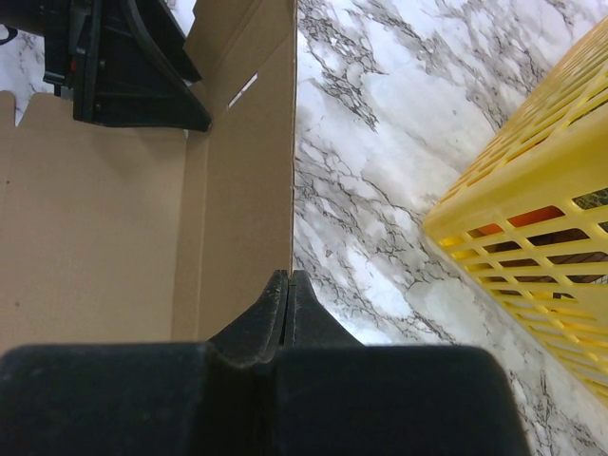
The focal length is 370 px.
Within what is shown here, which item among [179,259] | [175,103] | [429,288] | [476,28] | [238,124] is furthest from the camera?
[476,28]

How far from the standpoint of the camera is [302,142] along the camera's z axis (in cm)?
32.1

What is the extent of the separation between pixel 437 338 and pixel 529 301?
0.265ft

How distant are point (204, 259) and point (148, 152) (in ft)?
0.361

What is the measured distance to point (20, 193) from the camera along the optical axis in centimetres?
27.4

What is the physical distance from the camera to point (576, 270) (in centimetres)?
19.0

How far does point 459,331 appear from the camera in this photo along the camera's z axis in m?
0.316

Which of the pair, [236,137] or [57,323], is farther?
[57,323]

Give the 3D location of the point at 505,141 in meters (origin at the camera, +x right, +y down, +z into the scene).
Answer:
(0.136, -0.061, 0.253)

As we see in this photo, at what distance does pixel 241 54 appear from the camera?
22.9 centimetres

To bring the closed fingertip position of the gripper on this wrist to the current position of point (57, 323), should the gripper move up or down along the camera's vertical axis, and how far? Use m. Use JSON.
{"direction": "down", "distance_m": 0.047}

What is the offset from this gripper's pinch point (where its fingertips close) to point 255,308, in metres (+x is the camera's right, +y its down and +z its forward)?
(-0.008, 0.002, -0.046)

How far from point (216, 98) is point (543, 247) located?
225 millimetres

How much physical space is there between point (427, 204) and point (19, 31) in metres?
0.368

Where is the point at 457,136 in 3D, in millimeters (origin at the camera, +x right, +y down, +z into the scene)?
(140, -87, 344)

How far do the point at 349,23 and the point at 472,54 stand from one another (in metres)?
0.125

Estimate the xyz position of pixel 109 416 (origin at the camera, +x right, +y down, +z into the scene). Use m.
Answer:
(-0.016, 0.015, 0.031)

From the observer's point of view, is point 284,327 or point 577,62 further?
point 577,62

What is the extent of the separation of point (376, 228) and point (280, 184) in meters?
0.157

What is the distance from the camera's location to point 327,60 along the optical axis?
1.102 feet

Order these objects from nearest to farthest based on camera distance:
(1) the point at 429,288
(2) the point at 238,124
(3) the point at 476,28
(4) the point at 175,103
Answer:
(2) the point at 238,124 < (4) the point at 175,103 < (1) the point at 429,288 < (3) the point at 476,28

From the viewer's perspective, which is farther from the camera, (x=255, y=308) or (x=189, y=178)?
(x=189, y=178)

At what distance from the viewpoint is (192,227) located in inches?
10.82

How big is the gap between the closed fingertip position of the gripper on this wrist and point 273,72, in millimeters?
113

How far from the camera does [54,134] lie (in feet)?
0.939

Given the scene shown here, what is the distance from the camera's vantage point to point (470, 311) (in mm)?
320

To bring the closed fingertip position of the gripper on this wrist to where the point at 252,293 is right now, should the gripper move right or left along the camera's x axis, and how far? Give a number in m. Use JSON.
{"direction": "left", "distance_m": 0.023}
